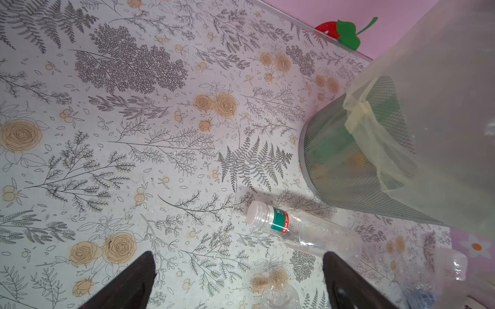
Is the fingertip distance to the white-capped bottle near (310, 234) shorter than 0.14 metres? No
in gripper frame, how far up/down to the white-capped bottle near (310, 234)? 0.130 metres down
